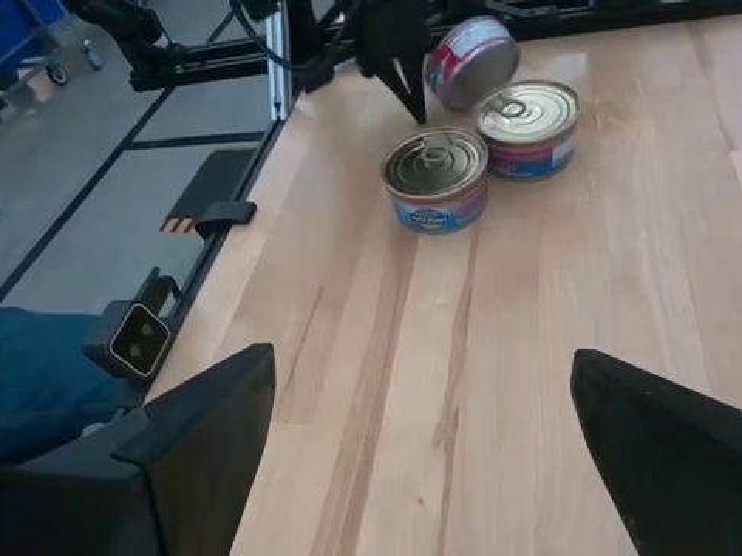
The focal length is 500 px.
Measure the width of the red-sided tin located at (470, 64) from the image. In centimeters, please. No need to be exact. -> 8 cm
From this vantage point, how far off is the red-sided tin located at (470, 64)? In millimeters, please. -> 417 mm
